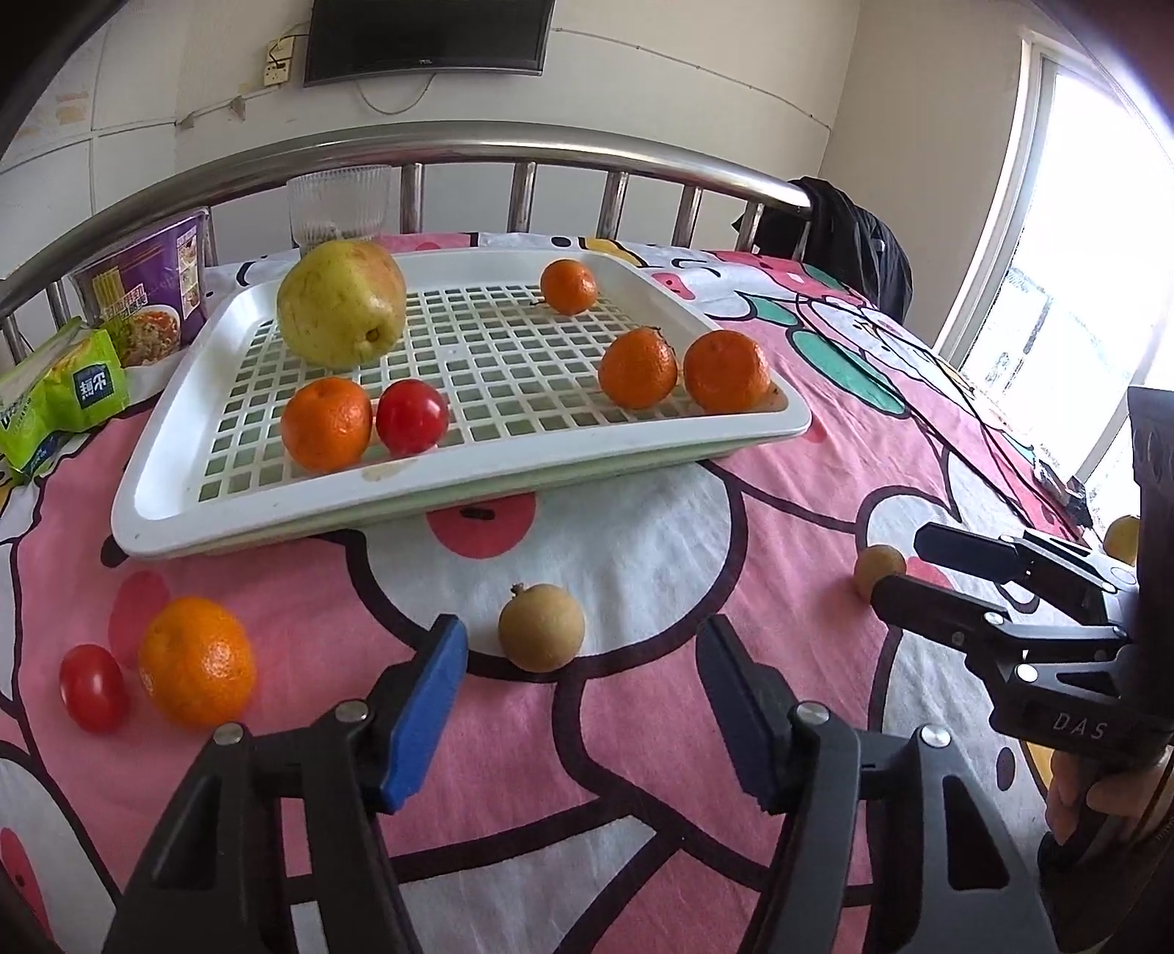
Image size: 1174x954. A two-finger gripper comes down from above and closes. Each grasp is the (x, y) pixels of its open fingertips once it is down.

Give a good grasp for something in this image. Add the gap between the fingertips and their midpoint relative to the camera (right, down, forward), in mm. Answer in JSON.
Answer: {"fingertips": [[464, 627], [614, 655]], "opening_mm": 47, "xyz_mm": [-12, 42, 133]}

